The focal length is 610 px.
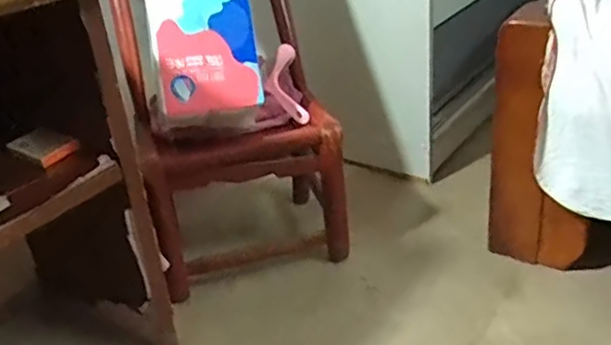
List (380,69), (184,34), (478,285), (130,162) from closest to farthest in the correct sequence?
1. (130,162)
2. (184,34)
3. (478,285)
4. (380,69)

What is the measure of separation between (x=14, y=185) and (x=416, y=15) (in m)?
0.814

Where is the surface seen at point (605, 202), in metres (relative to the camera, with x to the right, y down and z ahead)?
(0.498, 0.050, 1.009)

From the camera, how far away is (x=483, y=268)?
3.872ft

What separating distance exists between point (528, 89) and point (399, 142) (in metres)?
0.468

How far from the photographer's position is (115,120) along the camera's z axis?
83.8 centimetres

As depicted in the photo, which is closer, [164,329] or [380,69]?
[164,329]

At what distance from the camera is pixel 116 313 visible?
105.0 centimetres

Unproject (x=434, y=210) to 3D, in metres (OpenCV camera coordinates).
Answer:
(0.289, 0.084, 1.361)

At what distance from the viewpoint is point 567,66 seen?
37.85 inches

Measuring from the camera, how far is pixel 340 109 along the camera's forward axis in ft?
5.040

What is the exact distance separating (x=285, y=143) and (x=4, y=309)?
64.6 centimetres

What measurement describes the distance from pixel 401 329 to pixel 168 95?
1.912 feet

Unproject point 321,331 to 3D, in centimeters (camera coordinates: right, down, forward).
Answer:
(3.0, 29.3, 112.5)

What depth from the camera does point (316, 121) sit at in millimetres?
1124

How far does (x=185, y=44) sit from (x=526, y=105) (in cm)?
58.6

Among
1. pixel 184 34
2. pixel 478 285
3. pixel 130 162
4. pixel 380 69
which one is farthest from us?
pixel 380 69

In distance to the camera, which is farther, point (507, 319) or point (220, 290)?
point (220, 290)

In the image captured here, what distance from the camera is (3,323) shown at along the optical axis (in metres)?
1.199

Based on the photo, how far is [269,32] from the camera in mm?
1246

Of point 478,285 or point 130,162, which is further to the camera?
point 478,285

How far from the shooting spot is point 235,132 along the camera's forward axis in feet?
3.702

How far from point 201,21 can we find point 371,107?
1.806ft
